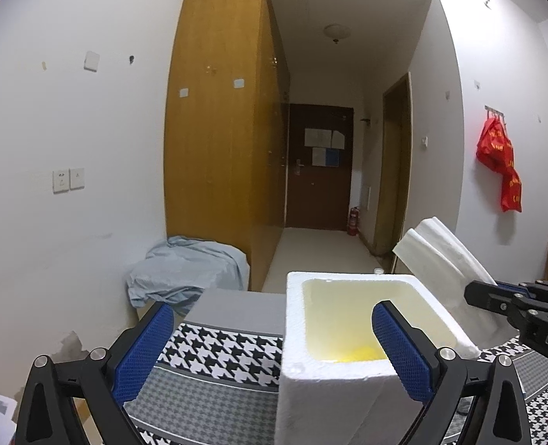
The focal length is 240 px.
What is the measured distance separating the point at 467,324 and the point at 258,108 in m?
1.49

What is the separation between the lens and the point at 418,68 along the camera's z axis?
145.7 centimetres

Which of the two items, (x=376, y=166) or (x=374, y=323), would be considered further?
(x=376, y=166)

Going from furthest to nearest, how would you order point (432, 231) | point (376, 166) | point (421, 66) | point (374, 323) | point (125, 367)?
point (376, 166), point (421, 66), point (432, 231), point (374, 323), point (125, 367)

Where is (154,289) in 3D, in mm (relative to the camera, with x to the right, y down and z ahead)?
(-579, 322, 1026)

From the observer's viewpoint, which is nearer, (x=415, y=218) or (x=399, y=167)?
(x=415, y=218)

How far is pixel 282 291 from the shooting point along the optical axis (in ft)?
6.49

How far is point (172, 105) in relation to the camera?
4.288 ft

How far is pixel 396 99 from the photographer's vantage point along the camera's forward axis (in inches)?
86.71

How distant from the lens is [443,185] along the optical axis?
4.327 ft

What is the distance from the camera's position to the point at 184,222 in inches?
58.39

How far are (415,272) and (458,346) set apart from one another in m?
0.09

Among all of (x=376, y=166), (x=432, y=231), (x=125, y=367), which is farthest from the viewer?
(x=376, y=166)

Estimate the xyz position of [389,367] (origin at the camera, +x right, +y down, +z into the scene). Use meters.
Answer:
(0.084, 0.104, 0.136)

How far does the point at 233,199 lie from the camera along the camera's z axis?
1407 millimetres

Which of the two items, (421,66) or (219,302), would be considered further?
(421,66)

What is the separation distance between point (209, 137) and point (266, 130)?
57.8cm

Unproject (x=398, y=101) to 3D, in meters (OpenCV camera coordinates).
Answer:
(1.398, -1.377, 2.210)

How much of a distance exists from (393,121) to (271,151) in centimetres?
154.0

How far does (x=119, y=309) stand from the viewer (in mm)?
998

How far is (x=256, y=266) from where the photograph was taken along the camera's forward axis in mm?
1691

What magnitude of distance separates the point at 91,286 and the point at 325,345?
103.4 cm

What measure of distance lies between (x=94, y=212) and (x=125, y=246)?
29.0cm
